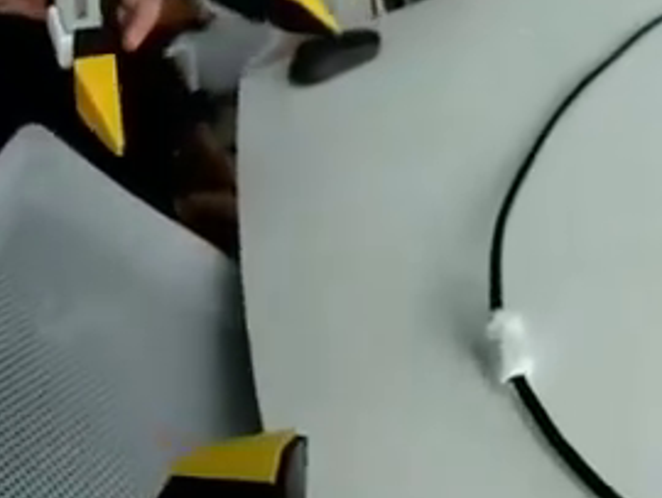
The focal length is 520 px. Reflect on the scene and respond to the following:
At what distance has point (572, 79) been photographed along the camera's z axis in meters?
0.354

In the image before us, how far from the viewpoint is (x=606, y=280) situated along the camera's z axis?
0.229m

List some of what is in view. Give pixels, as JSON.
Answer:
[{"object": "grey mesh chair", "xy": [47, 396]}]

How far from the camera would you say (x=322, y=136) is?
1.411 feet

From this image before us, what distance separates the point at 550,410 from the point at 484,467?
0.038m

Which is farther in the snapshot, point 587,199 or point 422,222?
point 422,222

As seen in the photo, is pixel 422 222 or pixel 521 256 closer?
pixel 521 256

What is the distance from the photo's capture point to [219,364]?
0.318 m

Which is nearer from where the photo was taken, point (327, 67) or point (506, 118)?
point (506, 118)

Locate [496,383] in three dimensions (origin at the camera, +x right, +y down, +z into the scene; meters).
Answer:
(0.071, 0.062, 0.220)

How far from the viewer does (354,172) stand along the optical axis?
0.375 meters

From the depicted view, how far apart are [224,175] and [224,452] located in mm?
786

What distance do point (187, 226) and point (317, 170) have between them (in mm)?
411

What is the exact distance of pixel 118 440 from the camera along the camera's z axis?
250mm

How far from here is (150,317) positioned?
12.38 inches

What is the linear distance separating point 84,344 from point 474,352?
0.214m

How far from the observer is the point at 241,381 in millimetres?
316

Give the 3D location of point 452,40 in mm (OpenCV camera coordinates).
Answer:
(112, -204, 471)
